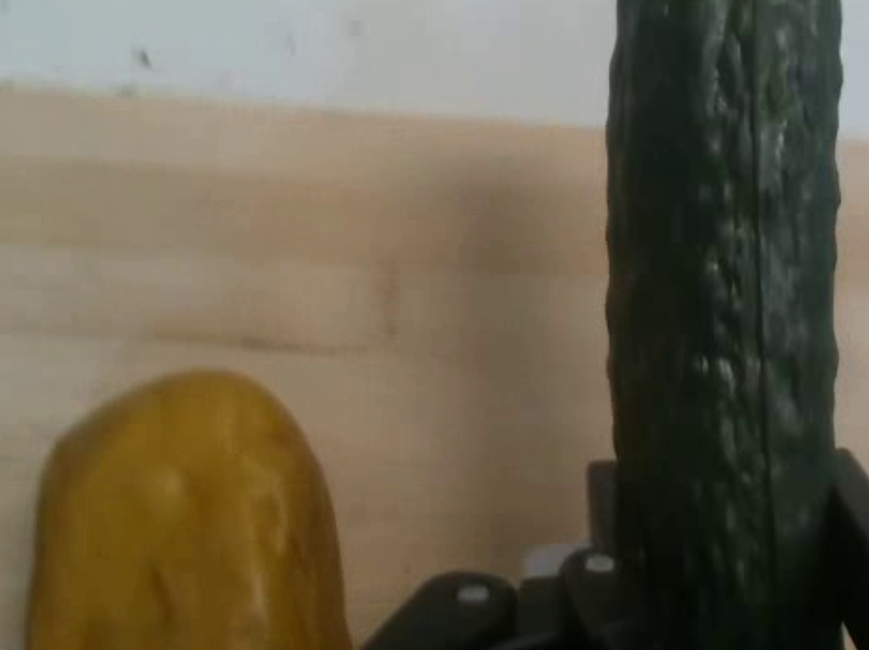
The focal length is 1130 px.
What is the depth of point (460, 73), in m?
0.336
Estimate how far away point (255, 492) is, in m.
0.219
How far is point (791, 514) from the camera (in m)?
0.153
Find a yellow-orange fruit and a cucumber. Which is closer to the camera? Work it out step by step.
Yellow-orange fruit: pixel (184, 566), depth ≈ 21.0 cm
Cucumber: pixel (726, 314), depth ≈ 15.1 cm
Depths: 15.1 < 21.0
Closer: cucumber
